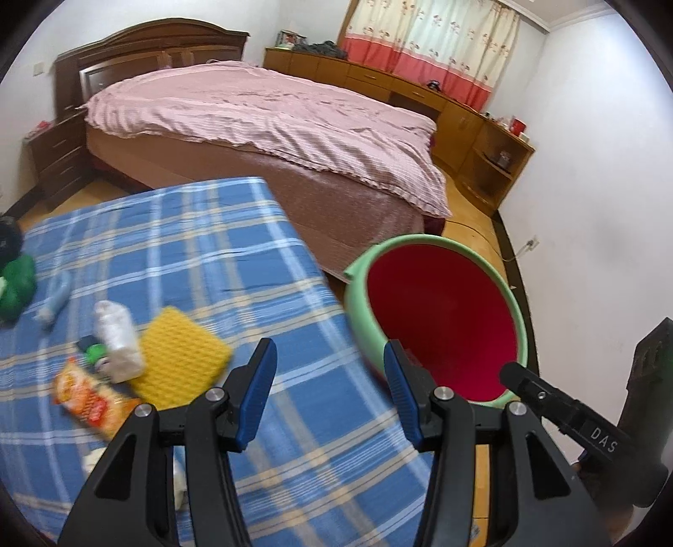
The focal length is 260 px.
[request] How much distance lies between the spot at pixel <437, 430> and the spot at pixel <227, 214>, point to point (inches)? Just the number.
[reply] 12.6
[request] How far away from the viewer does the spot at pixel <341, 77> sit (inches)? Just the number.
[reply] 89.7
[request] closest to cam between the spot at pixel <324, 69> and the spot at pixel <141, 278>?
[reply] spot at pixel <141, 278>
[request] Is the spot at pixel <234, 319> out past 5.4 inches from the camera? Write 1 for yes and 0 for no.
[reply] 1
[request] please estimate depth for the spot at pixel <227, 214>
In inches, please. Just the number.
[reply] 12.0
